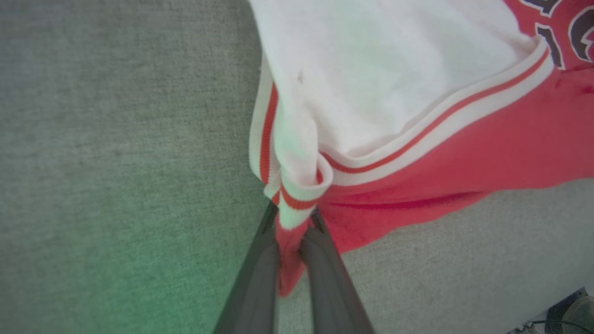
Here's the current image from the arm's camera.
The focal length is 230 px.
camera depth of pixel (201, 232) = 85mm
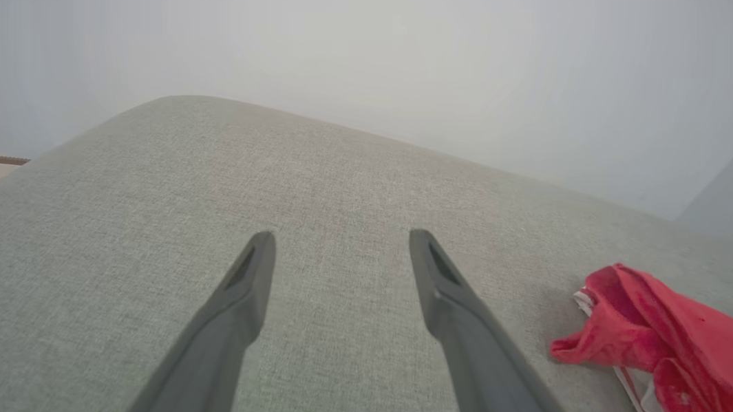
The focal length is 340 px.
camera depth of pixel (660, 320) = 192mm
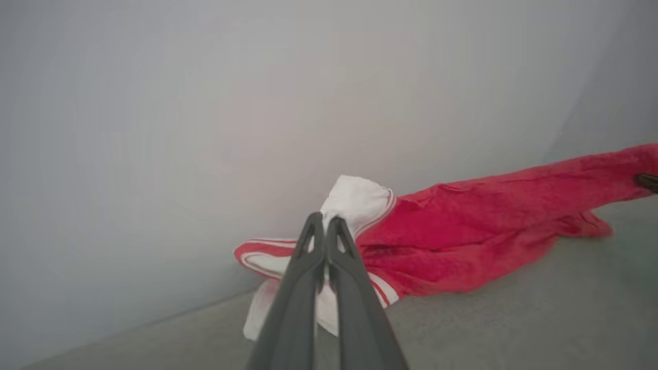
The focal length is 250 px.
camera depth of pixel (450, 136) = 368mm
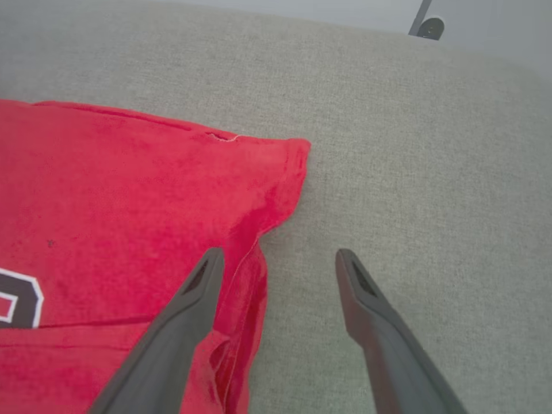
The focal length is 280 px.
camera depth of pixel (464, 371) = 175mm
